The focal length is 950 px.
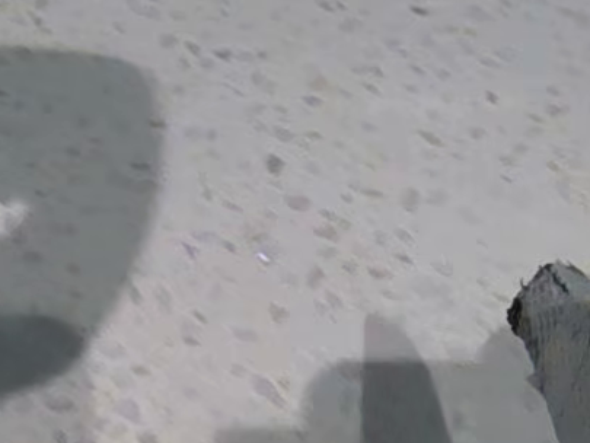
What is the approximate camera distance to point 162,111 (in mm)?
217

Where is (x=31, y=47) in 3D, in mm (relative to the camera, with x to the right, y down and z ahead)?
(-62, -42, 225)

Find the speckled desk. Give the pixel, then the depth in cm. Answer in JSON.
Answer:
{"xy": [313, 101], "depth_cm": 22.1}

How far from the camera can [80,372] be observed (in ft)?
0.589

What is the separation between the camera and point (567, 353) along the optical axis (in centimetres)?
12.3

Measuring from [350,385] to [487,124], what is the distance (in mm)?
68

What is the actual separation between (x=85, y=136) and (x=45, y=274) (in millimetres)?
37

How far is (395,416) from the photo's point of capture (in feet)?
0.593

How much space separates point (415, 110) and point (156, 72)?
5.8 cm

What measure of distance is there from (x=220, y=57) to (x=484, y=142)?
61mm

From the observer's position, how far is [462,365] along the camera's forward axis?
18.8 cm

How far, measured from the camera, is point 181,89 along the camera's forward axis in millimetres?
221

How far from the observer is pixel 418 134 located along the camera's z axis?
217 millimetres

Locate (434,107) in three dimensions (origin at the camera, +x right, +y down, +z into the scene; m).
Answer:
(0.029, -0.024, 0.221)

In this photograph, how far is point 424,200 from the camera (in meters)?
0.208
